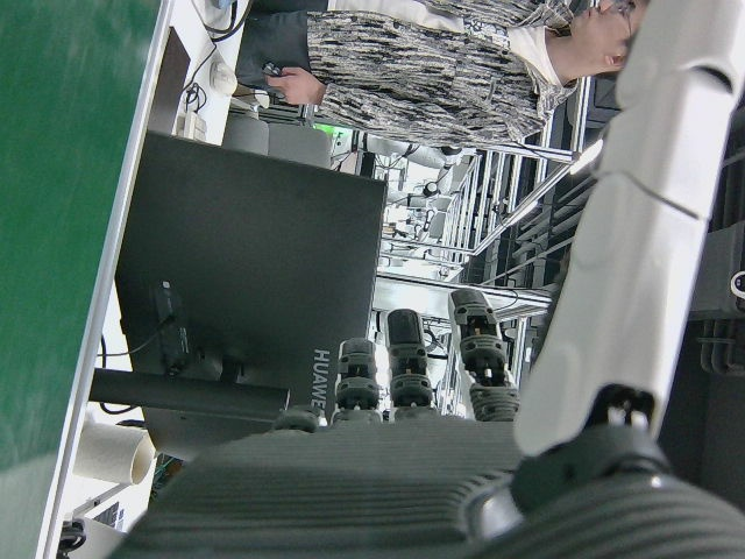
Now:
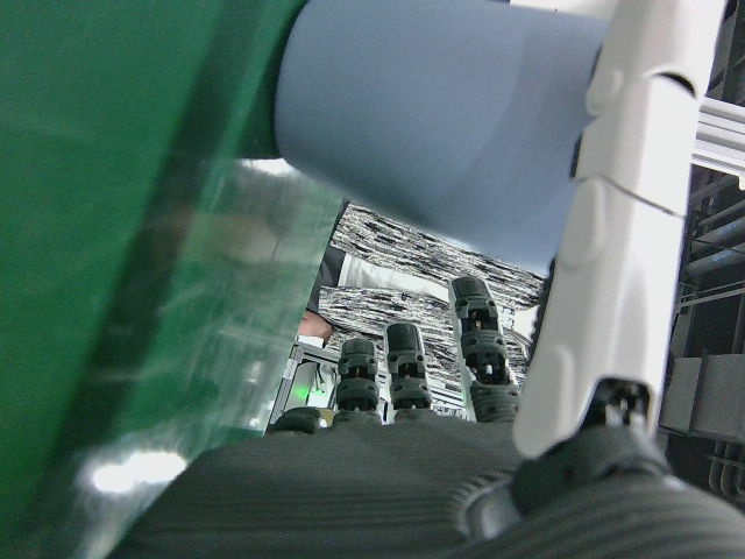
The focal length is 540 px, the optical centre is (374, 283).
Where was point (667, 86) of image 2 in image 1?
moved
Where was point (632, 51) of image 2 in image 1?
moved
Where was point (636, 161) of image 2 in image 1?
moved
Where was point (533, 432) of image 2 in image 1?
on the gripper
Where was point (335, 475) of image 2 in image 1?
on the gripper
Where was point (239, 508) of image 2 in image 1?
on the gripper
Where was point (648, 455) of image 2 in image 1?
on the gripper
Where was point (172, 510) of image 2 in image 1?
on the gripper
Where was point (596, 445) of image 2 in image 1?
on the gripper
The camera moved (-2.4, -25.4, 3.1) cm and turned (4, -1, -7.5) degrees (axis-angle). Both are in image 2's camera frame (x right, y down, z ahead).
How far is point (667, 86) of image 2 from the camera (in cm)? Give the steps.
In image 1: it moved, so can't triangulate
Estimated depth ≈ 7.8 cm
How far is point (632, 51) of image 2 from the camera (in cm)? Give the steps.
In image 1: it moved, so can't triangulate
Estimated depth ≈ 8.0 cm
